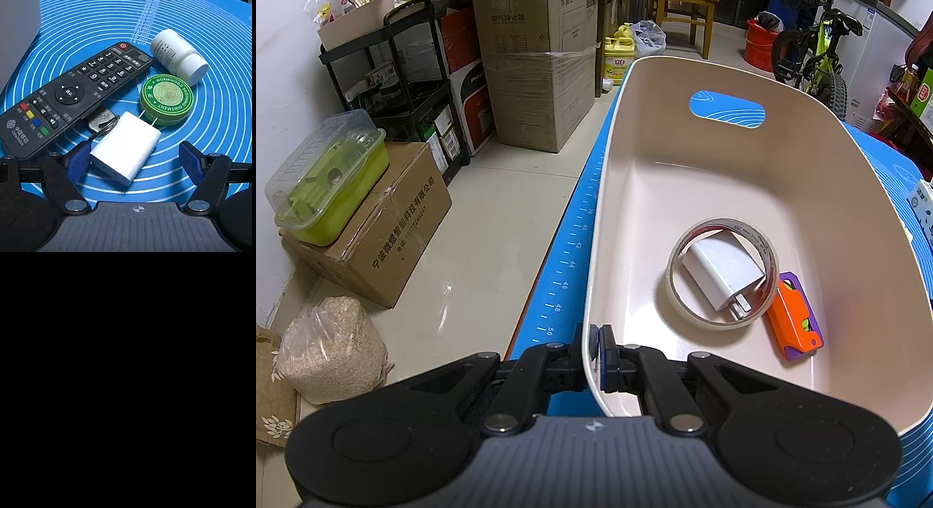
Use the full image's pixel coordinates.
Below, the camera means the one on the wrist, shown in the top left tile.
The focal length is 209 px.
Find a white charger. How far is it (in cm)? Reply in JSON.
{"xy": [126, 149], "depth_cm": 14.7}
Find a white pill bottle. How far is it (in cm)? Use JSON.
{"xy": [177, 58], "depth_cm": 20.5}
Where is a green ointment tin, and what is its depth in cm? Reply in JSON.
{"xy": [166, 96], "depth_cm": 18.6}
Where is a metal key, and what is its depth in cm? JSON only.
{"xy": [105, 123], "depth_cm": 17.5}
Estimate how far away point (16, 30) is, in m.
0.18
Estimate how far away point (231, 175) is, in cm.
8.4
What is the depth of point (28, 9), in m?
0.19
